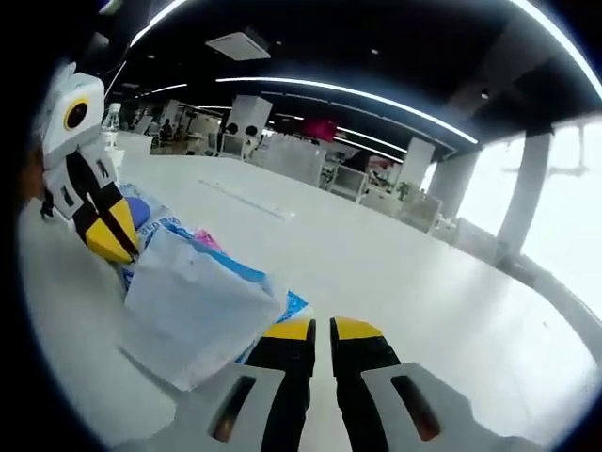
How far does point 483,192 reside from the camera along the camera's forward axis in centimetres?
289.9

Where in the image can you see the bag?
(193, 306)

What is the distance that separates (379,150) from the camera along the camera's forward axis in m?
4.995

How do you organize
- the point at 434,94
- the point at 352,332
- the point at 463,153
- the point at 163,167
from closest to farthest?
the point at 352,332 → the point at 163,167 → the point at 434,94 → the point at 463,153

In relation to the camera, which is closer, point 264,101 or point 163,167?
point 163,167

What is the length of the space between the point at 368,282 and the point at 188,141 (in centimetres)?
554.4

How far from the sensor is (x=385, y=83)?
2736 millimetres

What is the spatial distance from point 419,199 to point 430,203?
148 millimetres

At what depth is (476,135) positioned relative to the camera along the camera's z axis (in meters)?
2.999

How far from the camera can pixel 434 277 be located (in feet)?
1.280

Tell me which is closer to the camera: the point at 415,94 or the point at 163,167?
the point at 163,167

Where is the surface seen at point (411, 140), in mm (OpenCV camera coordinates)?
(2636, -2525, 4880)

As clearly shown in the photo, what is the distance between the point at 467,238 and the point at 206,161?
1735 mm

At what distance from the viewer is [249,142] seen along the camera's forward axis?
2.839 metres

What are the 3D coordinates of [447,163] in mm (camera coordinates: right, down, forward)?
(3941, -2024, 4997)

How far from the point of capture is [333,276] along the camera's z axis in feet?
0.890

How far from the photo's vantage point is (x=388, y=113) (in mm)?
4091

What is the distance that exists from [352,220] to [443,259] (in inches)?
13.39
